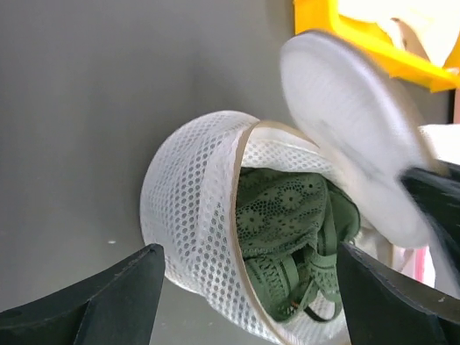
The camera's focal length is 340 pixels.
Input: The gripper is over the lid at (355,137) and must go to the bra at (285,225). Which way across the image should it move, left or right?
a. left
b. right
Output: a. left
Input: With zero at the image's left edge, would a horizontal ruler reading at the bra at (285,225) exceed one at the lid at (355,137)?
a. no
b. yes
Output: a. no
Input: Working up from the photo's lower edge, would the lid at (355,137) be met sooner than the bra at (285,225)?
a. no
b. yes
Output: a. no
